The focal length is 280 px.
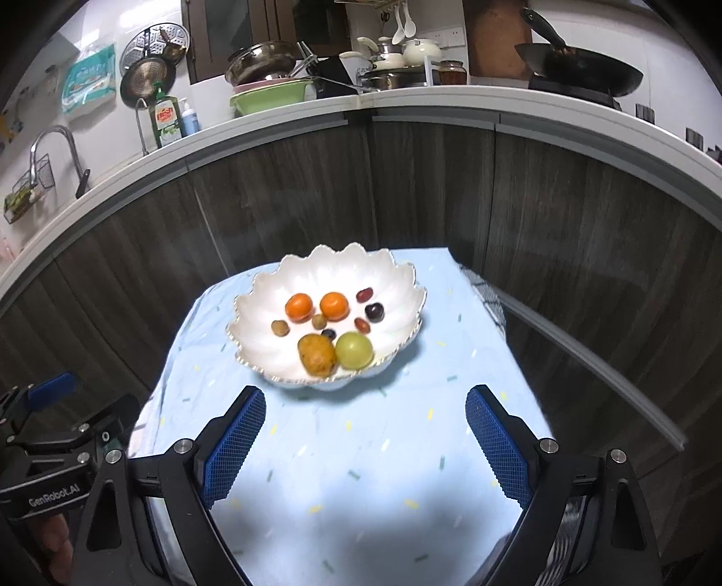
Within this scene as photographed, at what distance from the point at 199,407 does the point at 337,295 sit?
27.2cm

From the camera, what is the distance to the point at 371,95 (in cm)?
49.6

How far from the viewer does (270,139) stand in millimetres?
507

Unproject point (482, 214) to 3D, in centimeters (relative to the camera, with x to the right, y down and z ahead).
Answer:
(21.9, -18.0, 46.6)

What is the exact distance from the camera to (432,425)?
0.293 meters

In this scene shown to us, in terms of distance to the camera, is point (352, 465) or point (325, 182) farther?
point (325, 182)

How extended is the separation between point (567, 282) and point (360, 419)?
38.7cm

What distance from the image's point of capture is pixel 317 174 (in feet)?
2.037

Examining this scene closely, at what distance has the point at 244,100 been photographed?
2.056ft

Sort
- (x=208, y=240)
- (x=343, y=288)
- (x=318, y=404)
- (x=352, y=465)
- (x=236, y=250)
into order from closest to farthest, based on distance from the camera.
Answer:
1. (x=352, y=465)
2. (x=318, y=404)
3. (x=343, y=288)
4. (x=208, y=240)
5. (x=236, y=250)

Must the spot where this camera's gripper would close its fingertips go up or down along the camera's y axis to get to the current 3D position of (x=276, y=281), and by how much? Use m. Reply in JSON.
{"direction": "up", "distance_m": 0.087}

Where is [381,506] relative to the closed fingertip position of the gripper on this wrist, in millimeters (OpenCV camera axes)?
(16, 162, 100)

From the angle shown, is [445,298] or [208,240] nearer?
[445,298]

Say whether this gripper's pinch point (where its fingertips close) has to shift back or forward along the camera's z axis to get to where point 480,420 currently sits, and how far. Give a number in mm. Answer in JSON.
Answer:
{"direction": "back", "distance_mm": 36}

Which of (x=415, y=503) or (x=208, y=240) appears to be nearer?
(x=415, y=503)

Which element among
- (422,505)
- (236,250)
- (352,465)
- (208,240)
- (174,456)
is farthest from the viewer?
(236,250)

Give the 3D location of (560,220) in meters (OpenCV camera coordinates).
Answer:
(0.299, -0.137, 0.333)

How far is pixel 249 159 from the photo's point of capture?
0.507 metres

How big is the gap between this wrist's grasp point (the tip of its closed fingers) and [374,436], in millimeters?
197

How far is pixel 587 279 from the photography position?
13.06 inches

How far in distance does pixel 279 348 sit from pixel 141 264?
1.364 feet

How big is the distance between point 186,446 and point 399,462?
0.825ft

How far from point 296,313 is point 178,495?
38.1 cm

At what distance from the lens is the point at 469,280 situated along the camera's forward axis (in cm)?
46.9

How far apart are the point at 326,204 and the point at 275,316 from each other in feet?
1.223

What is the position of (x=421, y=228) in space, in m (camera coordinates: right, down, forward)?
(0.136, -0.196, 0.641)

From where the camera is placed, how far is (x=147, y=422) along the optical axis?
1.021 feet
